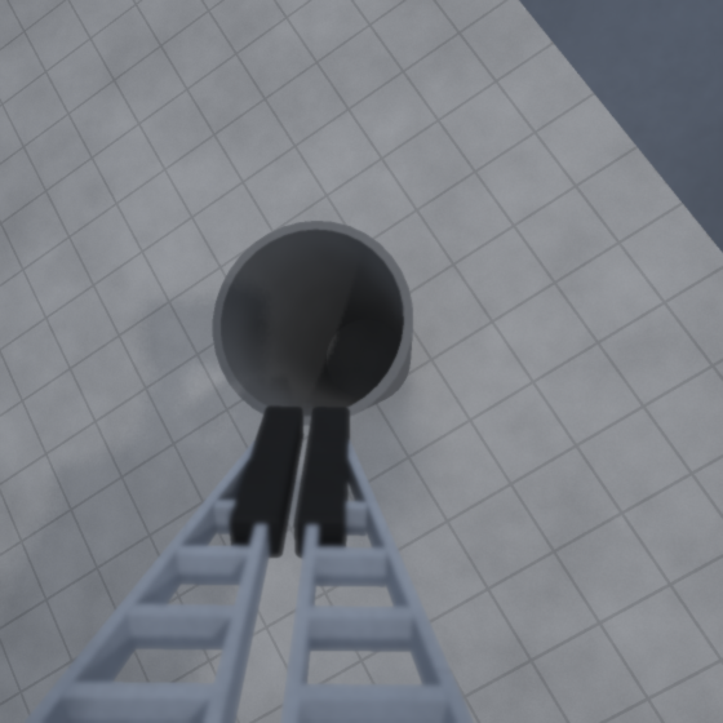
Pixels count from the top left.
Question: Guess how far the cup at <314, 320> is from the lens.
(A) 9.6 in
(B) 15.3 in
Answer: (A)

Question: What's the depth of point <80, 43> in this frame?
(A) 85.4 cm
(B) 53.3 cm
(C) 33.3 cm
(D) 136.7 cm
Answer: (C)

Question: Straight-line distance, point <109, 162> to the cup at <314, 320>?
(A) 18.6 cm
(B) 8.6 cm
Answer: (A)

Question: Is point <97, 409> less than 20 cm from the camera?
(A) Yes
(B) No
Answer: (B)

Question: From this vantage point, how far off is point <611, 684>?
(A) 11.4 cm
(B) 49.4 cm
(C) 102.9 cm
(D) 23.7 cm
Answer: (D)

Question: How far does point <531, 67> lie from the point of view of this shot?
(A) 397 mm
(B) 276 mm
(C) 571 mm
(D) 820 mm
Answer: (B)

